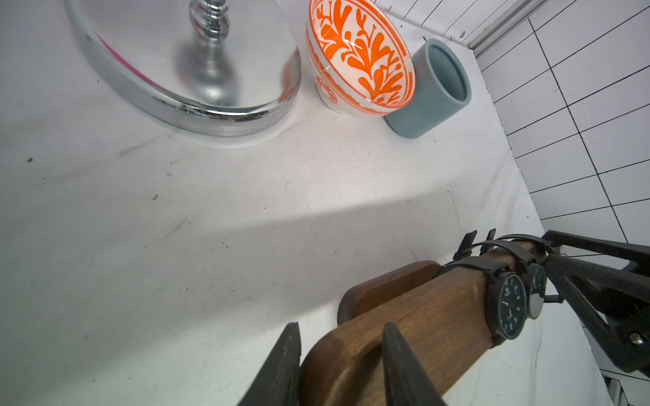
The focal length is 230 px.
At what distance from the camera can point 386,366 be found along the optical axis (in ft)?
0.270

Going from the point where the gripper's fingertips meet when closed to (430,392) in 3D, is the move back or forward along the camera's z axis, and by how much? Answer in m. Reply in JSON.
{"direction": "back", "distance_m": 0.033}

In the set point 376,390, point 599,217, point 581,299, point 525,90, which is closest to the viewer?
point 376,390

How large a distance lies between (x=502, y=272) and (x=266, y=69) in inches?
8.75

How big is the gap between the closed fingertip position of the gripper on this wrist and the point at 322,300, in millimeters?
86

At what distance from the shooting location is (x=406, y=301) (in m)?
0.125

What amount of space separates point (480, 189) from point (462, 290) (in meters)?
0.279

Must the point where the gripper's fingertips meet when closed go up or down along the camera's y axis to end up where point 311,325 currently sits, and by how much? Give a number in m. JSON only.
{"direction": "down", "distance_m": 0.034}

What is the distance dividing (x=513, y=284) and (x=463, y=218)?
0.181 m

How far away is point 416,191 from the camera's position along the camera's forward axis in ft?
0.902

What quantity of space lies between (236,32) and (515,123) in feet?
1.990

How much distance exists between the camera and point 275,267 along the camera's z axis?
0.545 ft

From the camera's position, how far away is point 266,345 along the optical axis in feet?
0.494

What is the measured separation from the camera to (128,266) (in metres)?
0.125

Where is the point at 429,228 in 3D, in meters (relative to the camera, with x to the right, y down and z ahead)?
(0.110, 0.027, 0.270)

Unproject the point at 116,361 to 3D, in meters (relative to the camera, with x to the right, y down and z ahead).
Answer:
(-0.110, 0.074, 0.114)

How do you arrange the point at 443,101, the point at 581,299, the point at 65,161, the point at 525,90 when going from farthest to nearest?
the point at 525,90
the point at 443,101
the point at 581,299
the point at 65,161

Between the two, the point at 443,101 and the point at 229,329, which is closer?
the point at 229,329

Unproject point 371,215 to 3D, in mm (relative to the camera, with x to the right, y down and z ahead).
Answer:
(36, 10, 228)

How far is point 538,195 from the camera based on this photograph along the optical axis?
20.28 inches

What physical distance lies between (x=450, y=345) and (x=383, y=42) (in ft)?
0.829

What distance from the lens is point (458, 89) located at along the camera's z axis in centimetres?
25.9

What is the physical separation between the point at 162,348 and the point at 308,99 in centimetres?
20.8

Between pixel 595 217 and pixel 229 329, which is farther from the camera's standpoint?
pixel 595 217

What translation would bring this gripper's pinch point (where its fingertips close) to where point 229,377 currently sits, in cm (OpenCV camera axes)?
(-6.4, 4.7, 4.1)

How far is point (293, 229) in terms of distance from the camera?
0.593 ft

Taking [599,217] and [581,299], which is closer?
[581,299]
